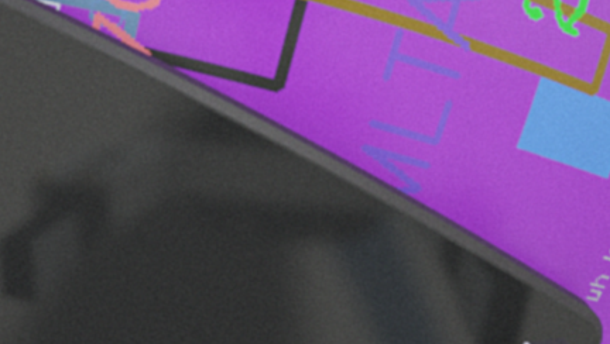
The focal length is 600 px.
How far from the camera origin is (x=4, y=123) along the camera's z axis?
9.1 centimetres

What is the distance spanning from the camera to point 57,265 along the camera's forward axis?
100mm

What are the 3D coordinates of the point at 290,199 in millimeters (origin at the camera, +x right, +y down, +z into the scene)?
(-2, 5, 99)

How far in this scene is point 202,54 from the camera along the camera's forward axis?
0.322ft

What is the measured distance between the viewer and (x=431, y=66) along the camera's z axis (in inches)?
4.01

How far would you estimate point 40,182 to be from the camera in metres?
0.10

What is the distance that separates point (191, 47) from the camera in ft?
0.32

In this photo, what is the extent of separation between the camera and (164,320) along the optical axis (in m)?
0.10

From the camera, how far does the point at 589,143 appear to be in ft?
0.36

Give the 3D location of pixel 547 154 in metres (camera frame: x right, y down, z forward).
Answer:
(0.047, -0.003, 0.109)
